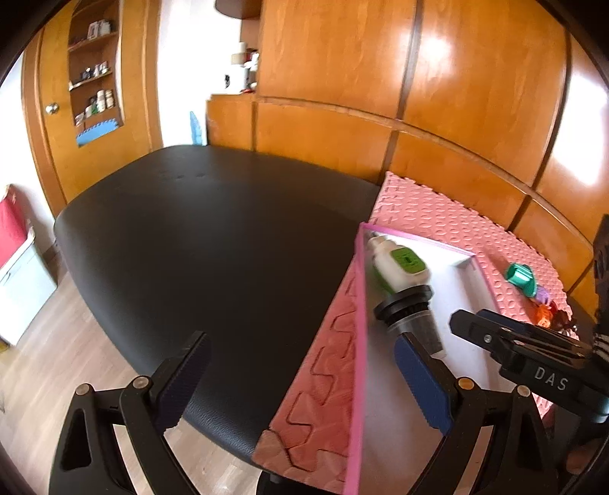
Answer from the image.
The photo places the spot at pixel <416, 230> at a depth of 34.7cm.
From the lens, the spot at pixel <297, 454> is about 13.0cm away.
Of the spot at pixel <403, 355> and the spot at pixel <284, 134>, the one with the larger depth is the spot at pixel <284, 134>.
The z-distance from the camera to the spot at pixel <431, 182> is 48.1cm.
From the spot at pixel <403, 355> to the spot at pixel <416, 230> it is 29.9cm.
